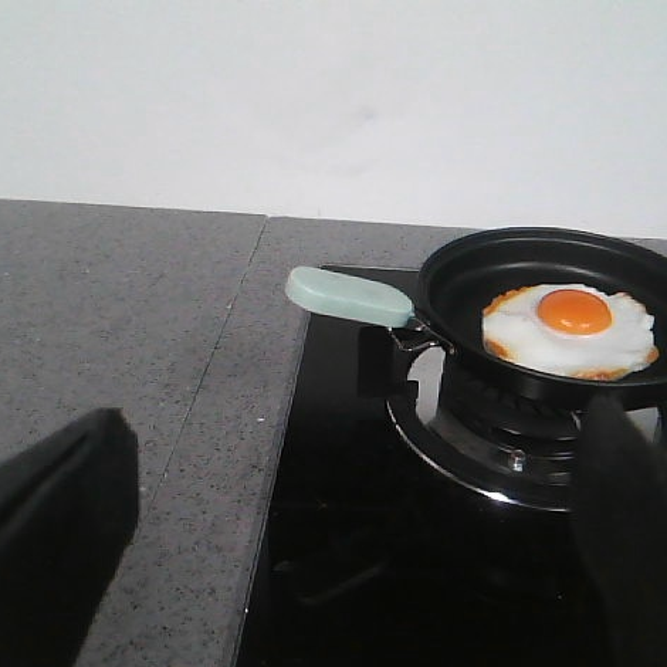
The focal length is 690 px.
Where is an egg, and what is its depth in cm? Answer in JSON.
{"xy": [564, 329], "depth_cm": 37.8}
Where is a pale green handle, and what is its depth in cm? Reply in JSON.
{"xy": [324, 291], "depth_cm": 32.0}
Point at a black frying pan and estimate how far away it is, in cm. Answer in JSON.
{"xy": [488, 263], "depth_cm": 45.5}
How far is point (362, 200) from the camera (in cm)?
65.9
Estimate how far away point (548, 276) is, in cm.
45.6
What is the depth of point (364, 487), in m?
0.38
